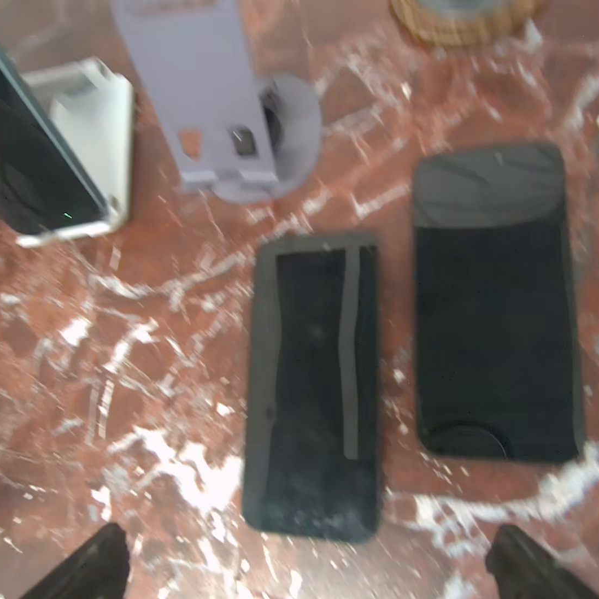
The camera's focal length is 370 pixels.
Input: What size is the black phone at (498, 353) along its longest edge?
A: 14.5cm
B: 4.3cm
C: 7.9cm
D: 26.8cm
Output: A
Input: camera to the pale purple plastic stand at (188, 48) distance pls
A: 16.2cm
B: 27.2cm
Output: A
